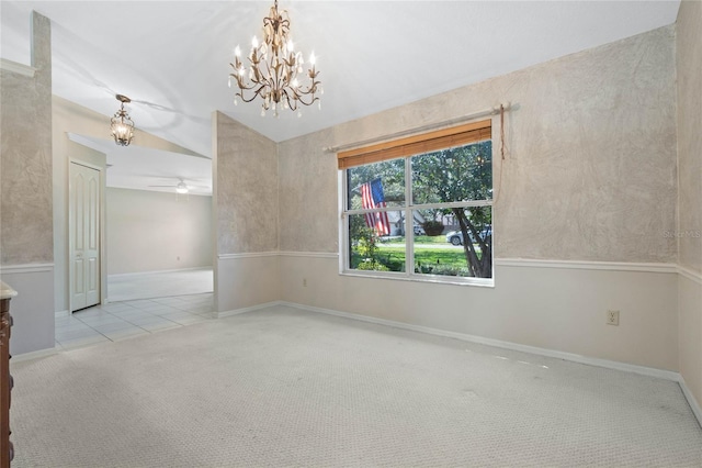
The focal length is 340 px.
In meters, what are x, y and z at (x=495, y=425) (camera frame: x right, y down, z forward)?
(0.78, 1.04, 1.83)

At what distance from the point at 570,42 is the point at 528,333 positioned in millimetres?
2401

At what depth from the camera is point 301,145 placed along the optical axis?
15.6 feet

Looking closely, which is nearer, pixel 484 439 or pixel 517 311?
pixel 484 439

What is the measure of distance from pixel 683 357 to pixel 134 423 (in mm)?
3443

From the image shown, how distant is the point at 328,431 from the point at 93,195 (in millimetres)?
5453

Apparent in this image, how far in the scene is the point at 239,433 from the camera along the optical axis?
1773mm

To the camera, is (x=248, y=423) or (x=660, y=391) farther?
(x=660, y=391)

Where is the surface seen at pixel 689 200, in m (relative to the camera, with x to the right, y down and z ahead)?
(2.10, -0.21, 2.09)

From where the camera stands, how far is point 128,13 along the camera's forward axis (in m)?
2.92

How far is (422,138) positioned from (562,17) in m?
1.48

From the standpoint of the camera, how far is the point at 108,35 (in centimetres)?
321

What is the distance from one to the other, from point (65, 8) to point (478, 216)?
419 cm

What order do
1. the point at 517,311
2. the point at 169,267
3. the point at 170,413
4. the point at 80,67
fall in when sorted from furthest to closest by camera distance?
the point at 169,267 > the point at 80,67 > the point at 517,311 > the point at 170,413

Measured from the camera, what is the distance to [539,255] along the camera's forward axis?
291cm

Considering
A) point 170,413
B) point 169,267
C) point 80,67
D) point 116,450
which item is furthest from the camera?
point 169,267

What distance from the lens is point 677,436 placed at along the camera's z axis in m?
1.73

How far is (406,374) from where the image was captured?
2520mm

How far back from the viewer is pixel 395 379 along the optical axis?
2.42 metres

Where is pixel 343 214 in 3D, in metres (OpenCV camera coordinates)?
(-0.09, -0.25, 4.41)

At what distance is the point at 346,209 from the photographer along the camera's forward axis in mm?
4434

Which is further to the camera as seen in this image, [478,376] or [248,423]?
[478,376]

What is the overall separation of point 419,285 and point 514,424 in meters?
1.89
